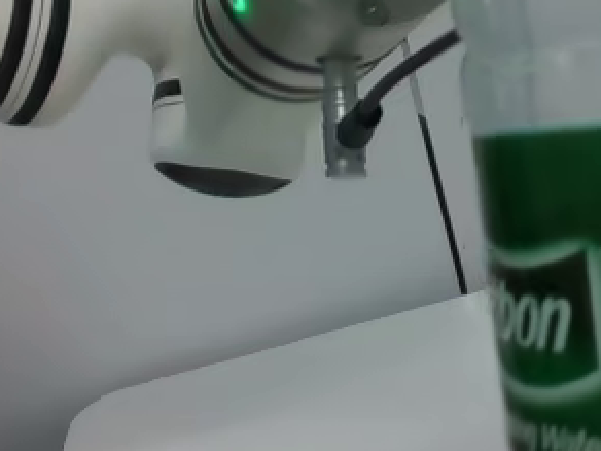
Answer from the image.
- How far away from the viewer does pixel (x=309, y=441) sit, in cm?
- ~64.1 centimetres
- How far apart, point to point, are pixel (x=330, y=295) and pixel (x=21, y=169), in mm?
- ~195 millimetres
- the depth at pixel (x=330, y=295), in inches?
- ~30.5 inches
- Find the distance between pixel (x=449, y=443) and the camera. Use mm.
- ~600 millimetres
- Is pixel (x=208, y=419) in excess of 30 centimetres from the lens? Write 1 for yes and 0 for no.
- 1
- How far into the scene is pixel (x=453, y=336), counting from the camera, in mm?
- ~710 millimetres
